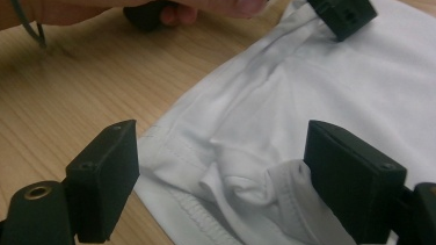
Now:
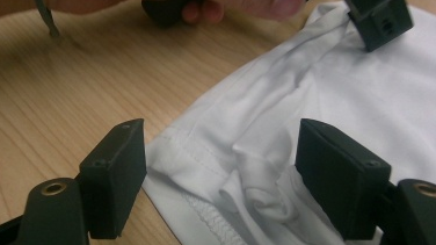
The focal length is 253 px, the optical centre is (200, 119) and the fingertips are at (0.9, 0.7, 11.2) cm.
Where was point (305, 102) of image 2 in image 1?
[276, 94]
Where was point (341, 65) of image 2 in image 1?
[312, 57]
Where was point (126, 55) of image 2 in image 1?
[111, 59]
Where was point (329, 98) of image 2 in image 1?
[300, 88]
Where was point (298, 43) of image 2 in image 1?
[274, 39]
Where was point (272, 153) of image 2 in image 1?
[248, 142]
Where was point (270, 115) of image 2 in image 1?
[242, 108]
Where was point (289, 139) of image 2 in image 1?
[261, 129]
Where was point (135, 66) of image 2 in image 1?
[119, 69]
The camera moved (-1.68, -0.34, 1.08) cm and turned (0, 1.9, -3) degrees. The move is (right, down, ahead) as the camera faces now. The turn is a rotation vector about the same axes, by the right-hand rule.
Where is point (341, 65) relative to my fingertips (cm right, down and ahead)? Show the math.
In image 1: (312, 57)
Lens distortion: small
Without the rotation = (312, 57) rotated by (0, -1.9, 3) degrees = (305, 64)
Shift in x = 305 - 341 = -36 px
Pixels from centre = 305 - 200 = 105 px
Depth = (focal length * move right - pixels from centre * move ahead) / shift = (253 * (-1.68) - 105 * 1.08) / (-36) = (-425.04 - 113.4) / (-36) = -538.44 / (-36) = 15.0 cm
Right of the camera = (x - centre x) * depth / focal length = (341 - 200) * 15.0 / 253 = 8.4 cm
Down from the camera = (y - centre y) * depth / focal length = (65 - 119) * 15.0 / 253 = -3.2 cm
Offset = (right, down, depth) - fingertips = (8.4, -3.2, 15.0) - (0.9, 0.7, 11.2) = (7.5, -3.9, 3.8) cm
Between the fingers? no
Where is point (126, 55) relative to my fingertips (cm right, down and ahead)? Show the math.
In image 1: (111, 59)
Lens distortion: small
Without the rotation = (111, 59) rotated by (0, -1.9, 3) degrees = (105, 53)
Shift in x = 105 - 126 = -21 px
Pixels from centre = 105 - 200 = -95 px
Depth = (focal length * move right - pixels from centre * move ahead) / shift = (253 * (-1.68) - (-95) * 1.08) / (-21) = (-425.04 - (-102.6)) / (-21) = -322.44 / (-21) = 15.4 cm
Right of the camera = (x - centre x) * depth / focal length = (126 - 200) * 15.4 / 253 = -4.5 cm
Down from the camera = (y - centre y) * depth / focal length = (55 - 119) * 15.4 / 253 = -3.9 cm
Offset = (right, down, depth) - fingertips = (-4.5, -3.9, 15.4) - (0.9, 0.7, 11.2) = (-5.4, -4.6, 4.2) cm
Between the fingers? no
